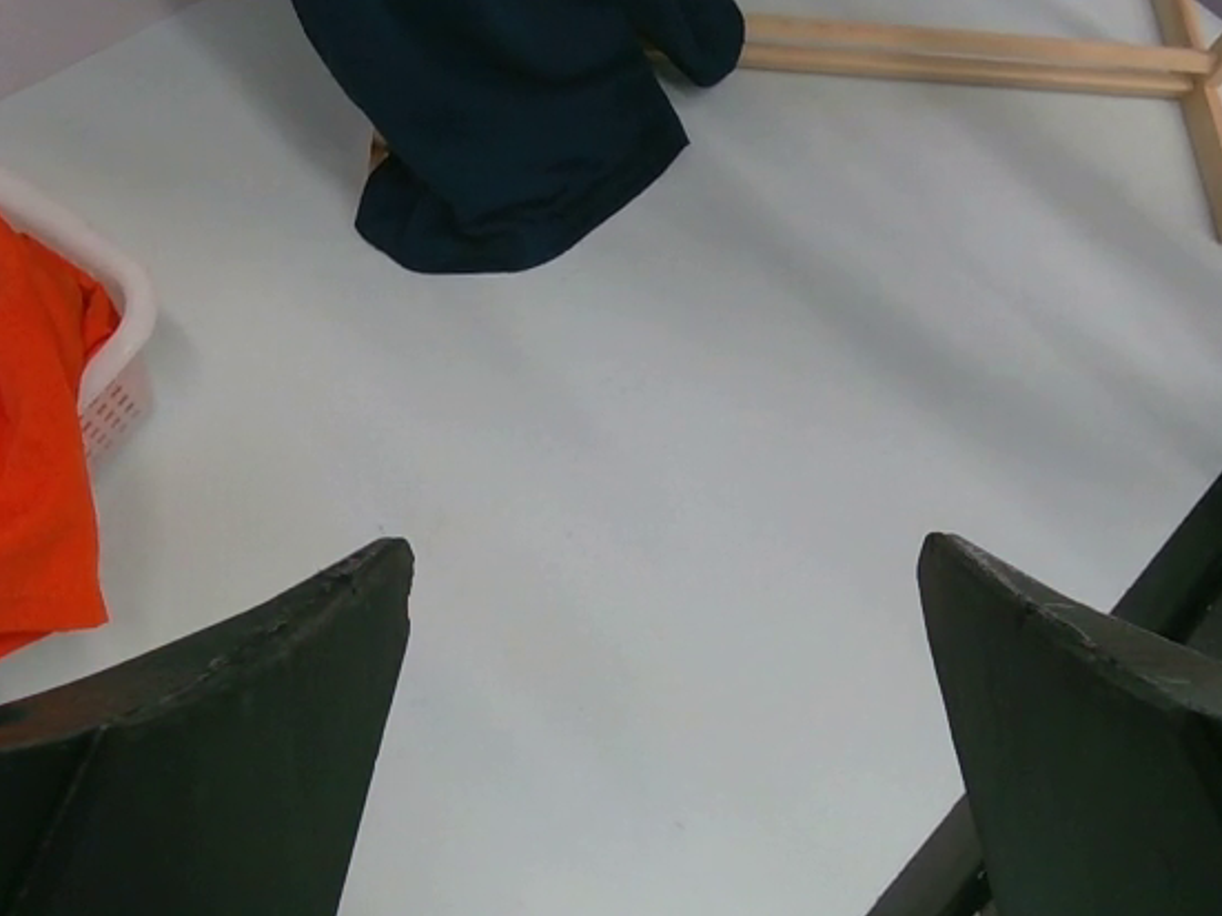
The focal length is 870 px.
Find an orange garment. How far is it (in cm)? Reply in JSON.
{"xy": [34, 313], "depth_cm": 33.6}
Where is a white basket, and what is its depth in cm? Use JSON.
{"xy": [69, 236], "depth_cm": 40.5}
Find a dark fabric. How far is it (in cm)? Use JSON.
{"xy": [477, 34], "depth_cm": 43.8}
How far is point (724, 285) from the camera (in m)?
0.55
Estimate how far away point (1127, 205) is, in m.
0.62
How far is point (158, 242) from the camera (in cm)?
51.7
